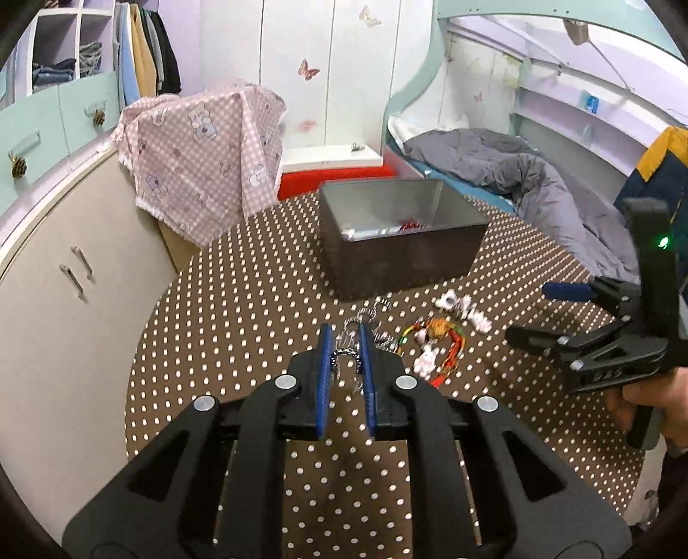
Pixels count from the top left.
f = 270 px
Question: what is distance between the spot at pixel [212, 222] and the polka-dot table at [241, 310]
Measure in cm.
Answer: 80.2 centimetres

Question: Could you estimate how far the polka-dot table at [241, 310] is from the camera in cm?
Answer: 21.3 centimetres

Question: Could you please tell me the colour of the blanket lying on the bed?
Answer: Grey

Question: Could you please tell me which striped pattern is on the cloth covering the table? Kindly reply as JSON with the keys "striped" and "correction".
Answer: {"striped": false, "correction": "The cloth on the table has white polka dots on brown, not stripes."}

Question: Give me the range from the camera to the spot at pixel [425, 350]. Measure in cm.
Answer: 18.8 centimetres

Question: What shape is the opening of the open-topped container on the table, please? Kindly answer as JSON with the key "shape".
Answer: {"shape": "rectangular"}

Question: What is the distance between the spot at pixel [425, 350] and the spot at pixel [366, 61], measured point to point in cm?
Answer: 162.9 centimetres

